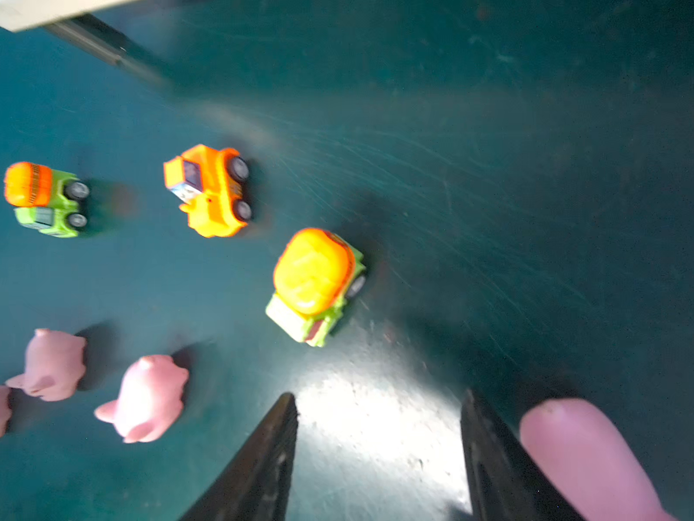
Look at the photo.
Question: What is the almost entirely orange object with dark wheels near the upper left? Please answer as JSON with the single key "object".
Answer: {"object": "toy vehicle"}

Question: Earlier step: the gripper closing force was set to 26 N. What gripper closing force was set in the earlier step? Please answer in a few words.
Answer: 26 N

Question: Give me the range from the camera to point <672, 29>. Use centimetres.
Answer: I'd say 8.8 cm.

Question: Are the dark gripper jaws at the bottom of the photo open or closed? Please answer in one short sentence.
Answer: The gripper jaws are open.

Question: Tell me if point <103, 364> is nearer to the camera than 50 cm. Return a boolean.
Answer: true

Question: Point <385, 465> and point <49, 461>: how much farther off is the second one? Use centimetres.
Answer: That's about 12.6 cm.

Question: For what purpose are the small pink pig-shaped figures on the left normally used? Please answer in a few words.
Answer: Children's play

Question: Please report the distance between the lens and the orange-and-green mixer truck at <314, 284>. Use centimetres.
Answer: About 11.4 cm.

